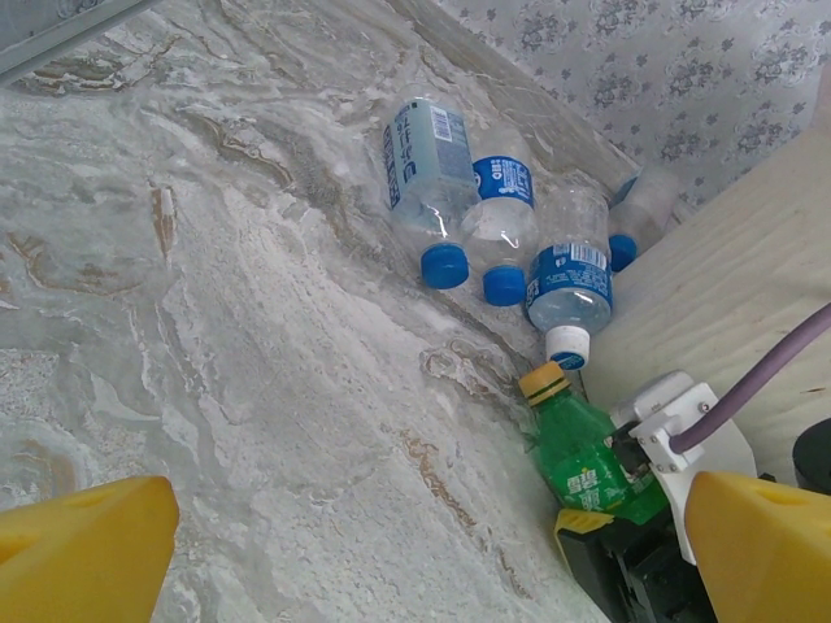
tool tip to the blue label at (503, 175) along axis: 33.1 centimeters
tool tip to the blue cap at (443, 260) along axis: 25.7 centimeters
tool tip to the barcode at (439, 116) along axis: 33.9 centimeters
end effector lateral offset to the blue label at (503, 175): right by 5.7 centimeters
gripper centering move for the barcode at (439, 116): right by 0.8 centimeters and up by 4.0 centimeters
L/R offset from the gripper to the blue cap at (443, 260): right by 1.0 centimeters
